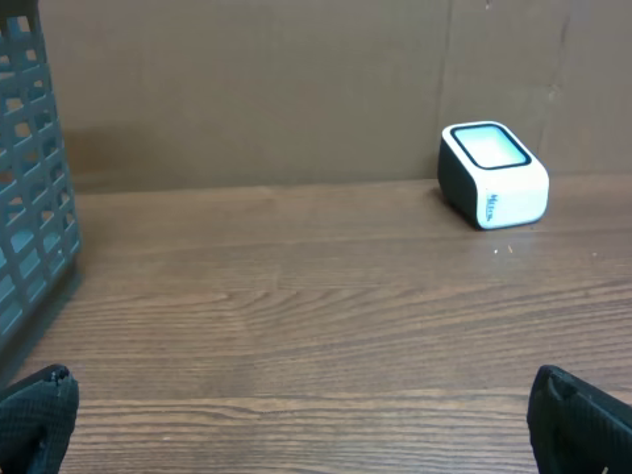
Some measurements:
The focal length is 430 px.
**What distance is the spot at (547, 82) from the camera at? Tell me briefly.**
Looks like 0.565 meters.

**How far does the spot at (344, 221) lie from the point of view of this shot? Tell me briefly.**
The spot at (344, 221) sits about 0.513 meters away.

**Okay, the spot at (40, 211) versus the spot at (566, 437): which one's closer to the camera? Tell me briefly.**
It looks like the spot at (566, 437) is nearer.

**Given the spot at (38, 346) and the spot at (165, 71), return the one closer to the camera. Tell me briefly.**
That would be the spot at (38, 346).

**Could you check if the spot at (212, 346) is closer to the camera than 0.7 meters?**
Yes.

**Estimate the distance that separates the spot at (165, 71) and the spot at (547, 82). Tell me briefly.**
0.501 meters or so.

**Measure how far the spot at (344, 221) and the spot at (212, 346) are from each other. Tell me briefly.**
I'd say 0.235 meters.

